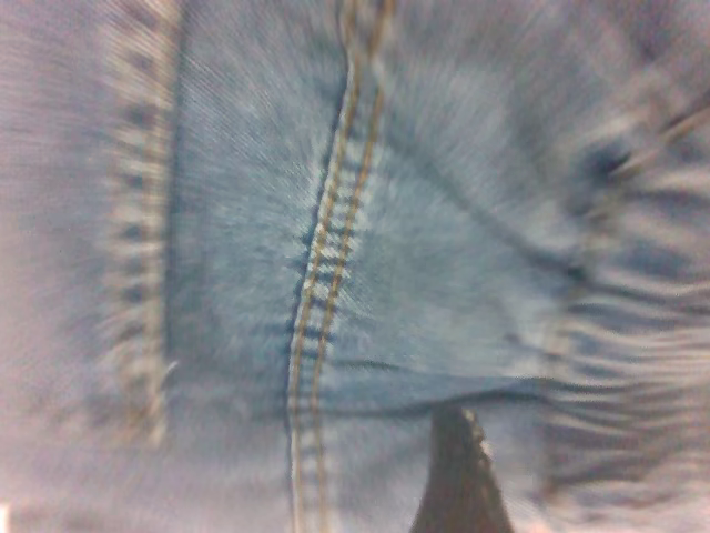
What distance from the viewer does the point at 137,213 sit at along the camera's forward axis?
226mm
